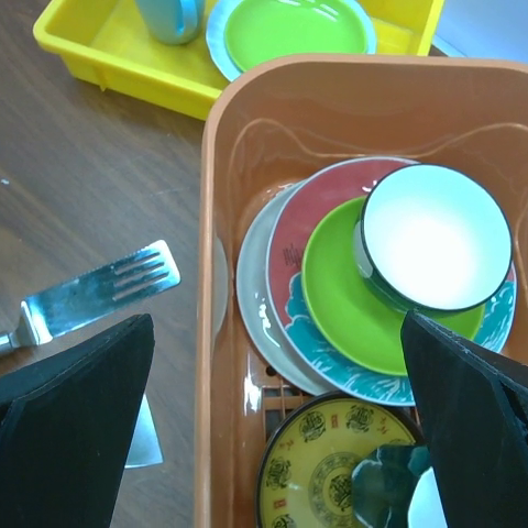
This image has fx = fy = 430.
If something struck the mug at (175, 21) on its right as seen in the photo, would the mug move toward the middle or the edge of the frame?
The edge.
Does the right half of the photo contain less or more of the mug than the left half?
Less.
